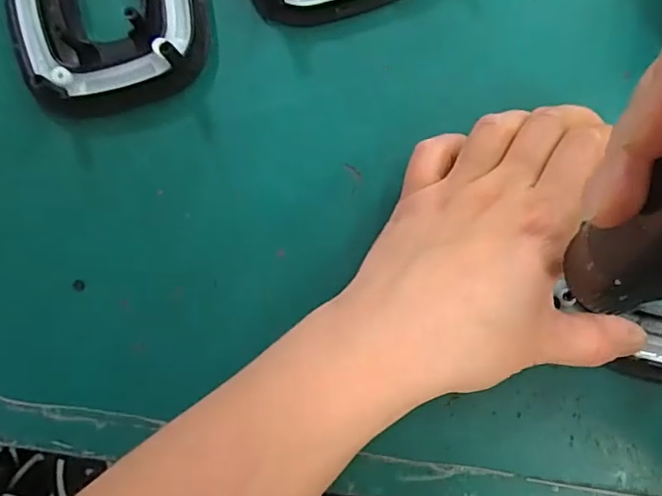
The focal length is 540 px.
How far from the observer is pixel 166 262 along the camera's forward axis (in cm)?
27.5

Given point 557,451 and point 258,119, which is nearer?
point 557,451

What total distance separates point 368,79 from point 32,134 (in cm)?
16.8

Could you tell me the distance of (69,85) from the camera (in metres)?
0.283

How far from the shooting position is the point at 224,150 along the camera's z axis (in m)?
0.275

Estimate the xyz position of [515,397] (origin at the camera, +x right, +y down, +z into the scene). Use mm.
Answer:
(84, 68, 231)

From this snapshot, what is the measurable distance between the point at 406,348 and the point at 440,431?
0.250 ft

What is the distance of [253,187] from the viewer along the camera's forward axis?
10.63 inches

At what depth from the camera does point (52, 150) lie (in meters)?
0.290

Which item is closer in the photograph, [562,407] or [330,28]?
[562,407]

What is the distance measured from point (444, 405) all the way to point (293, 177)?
130 millimetres

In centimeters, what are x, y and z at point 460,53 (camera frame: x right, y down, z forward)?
(6.5, -9.5, 26.3)

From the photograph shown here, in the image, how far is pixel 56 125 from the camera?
0.953 feet

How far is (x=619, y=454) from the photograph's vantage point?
0.219m

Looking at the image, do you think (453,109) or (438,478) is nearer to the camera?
(438,478)

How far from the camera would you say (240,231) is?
267 millimetres

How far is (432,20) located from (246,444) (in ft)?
0.700

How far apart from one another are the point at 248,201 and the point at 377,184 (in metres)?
0.063

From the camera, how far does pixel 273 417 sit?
0.616ft

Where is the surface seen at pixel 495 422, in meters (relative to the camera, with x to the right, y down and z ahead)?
(0.075, 0.079, 0.231)

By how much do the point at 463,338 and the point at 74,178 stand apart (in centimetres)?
21.1
